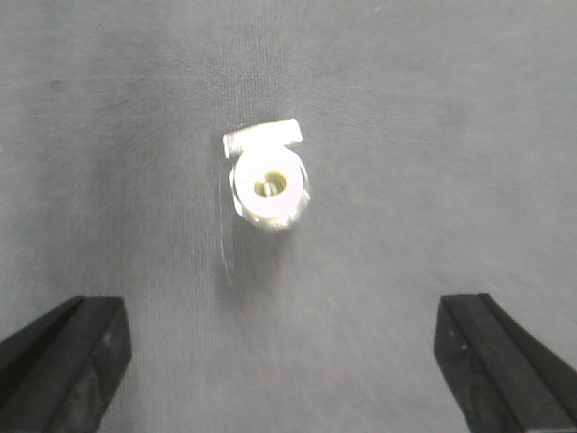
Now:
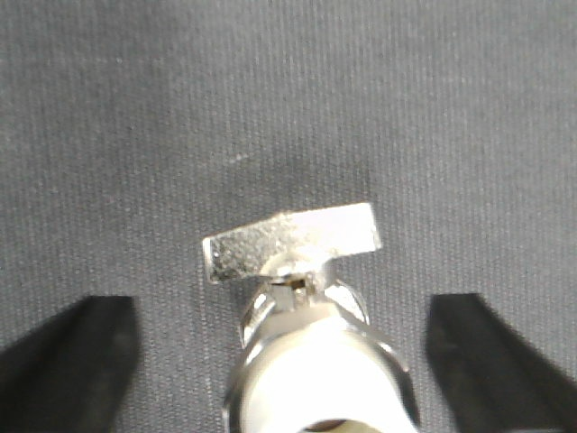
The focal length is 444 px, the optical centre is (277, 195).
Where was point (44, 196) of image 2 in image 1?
[153, 135]
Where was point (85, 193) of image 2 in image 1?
[174, 134]
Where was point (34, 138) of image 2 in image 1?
[151, 106]
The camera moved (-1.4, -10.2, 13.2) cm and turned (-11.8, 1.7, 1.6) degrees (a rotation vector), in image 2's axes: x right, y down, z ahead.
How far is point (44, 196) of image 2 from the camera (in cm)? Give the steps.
In image 1: (153, 135)
Lens distortion: small
Without the rotation = (153, 135) rotated by (11.8, -1.7, -1.6) degrees = (129, 41)
Shift in y = 41 - 196 = -155 px
Pixels from centre = 41 - 195 = -154 px
Depth = (focal length × move down - pixels from centre × move ahead) / shift = (444 × (-10.2) - (-154) × 13.2) / (-155) = (-4528.8 - (-2032.8)) / (-155) = -2496 / (-155) = 16.1 cm
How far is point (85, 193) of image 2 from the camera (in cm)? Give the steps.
In image 1: (174, 134)
Lens distortion: small
Without the rotation = (174, 134) rotated by (11.8, -1.7, -1.6) degrees = (151, 39)
Shift in y = 39 - 193 = -154 px
Pixels from centre = 39 - 195 = -156 px
Depth = (focal length × move down - pixels from centre × move ahead) / shift = (444 × (-10.2) - (-156) × 13.2) / (-154) = (-4528.8 - (-2059.2)) / (-154) = -2469.6 / (-154) = 16.0 cm
